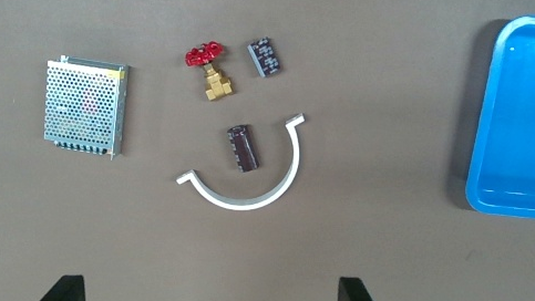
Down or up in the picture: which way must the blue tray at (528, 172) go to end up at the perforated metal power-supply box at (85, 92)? Up.
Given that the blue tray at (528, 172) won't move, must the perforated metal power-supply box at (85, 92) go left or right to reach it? Right.
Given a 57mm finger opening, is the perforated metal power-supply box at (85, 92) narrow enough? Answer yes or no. No.
